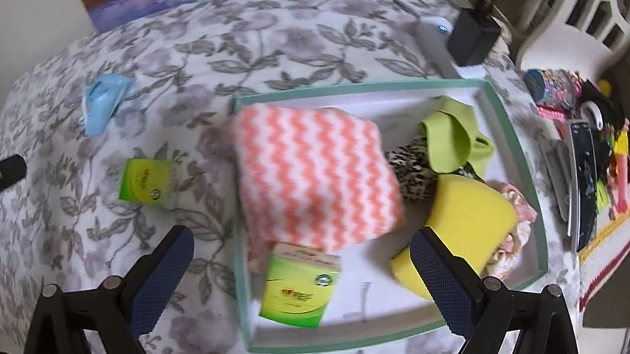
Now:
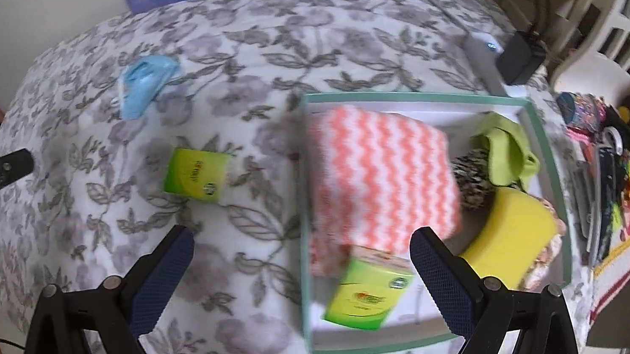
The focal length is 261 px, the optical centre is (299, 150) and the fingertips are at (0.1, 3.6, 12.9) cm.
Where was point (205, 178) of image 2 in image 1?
[151, 185]
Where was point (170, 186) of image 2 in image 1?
[124, 194]
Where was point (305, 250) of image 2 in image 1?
[241, 248]
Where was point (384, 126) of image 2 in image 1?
[298, 121]
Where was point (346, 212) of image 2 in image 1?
[266, 209]
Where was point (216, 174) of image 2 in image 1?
[160, 180]
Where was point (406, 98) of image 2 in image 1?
[343, 90]
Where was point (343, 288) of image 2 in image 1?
[269, 284]
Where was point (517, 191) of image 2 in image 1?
[463, 177]
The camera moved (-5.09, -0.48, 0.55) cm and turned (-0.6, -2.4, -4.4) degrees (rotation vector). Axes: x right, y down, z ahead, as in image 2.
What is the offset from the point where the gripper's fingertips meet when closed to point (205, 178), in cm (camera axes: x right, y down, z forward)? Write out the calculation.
Same point in image 1: (151, 185)
Lens distortion: too large to triangulate
Estimated depth ~ 22.2 cm
Right of the camera ~ -8.4 cm
Down from the camera ~ 2.5 cm
Offset = (right, down, depth) - fingertips = (-8.4, 2.5, 22.2) - (0.1, 3.6, 12.9) = (-8.5, -1.1, 9.3) cm
Between the fingers? no
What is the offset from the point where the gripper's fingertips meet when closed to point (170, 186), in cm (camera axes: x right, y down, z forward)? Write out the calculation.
Same point in image 1: (124, 194)
Lens distortion: too large to triangulate
Estimated depth ~ 22.4 cm
Right of the camera ~ -12.2 cm
Down from the camera ~ 3.4 cm
Offset = (right, down, depth) - fingertips = (-12.2, 3.4, 22.4) - (0.1, 3.6, 12.9) = (-12.3, -0.2, 9.5) cm
Between the fingers? no
